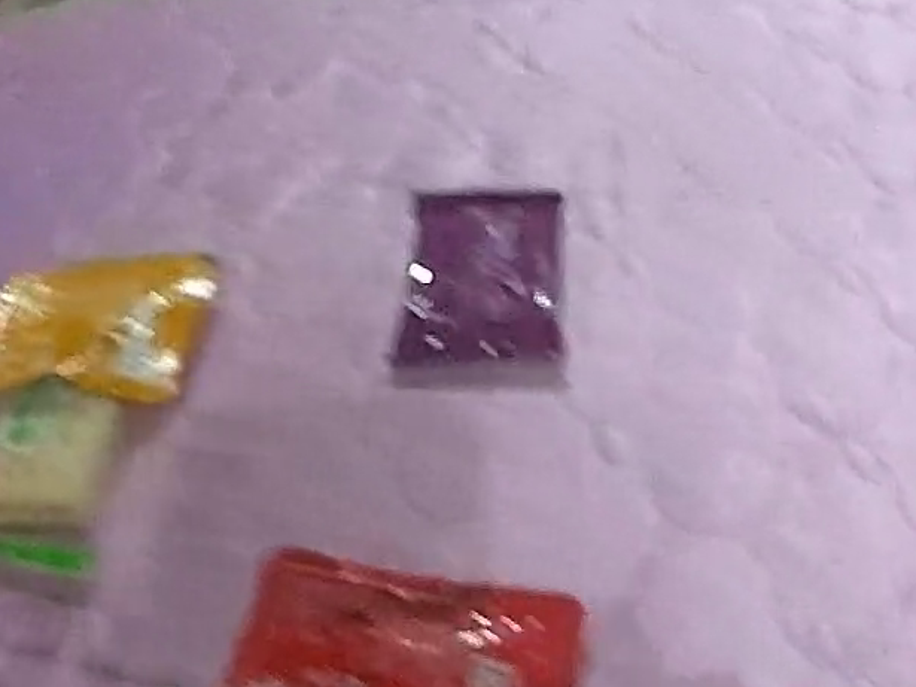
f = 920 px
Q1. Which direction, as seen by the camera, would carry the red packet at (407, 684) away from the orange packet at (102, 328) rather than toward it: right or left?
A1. right

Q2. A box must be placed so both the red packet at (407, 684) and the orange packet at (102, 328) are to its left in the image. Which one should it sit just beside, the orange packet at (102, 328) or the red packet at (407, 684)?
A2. the red packet

